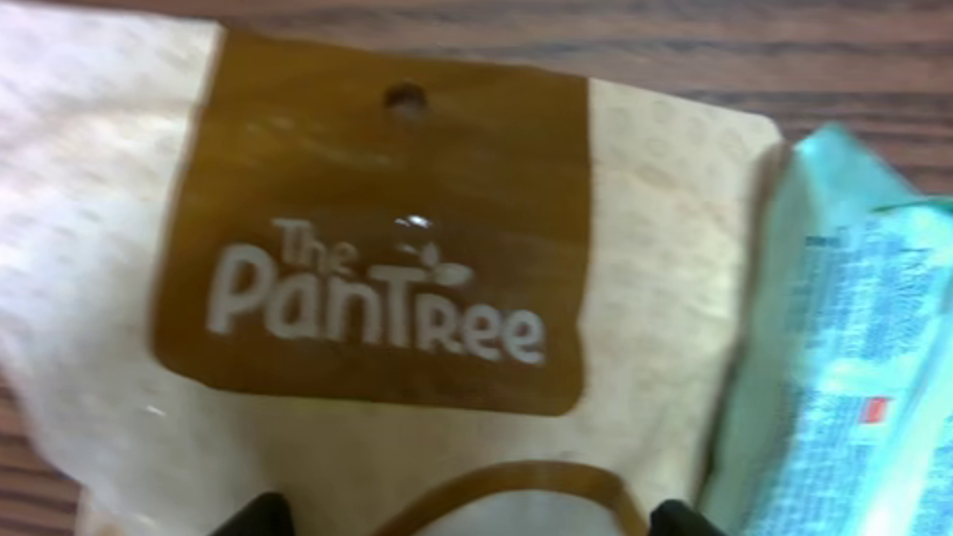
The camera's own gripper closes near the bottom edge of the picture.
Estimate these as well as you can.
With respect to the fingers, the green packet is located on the right.
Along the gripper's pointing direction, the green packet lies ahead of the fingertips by 1.7 cm.
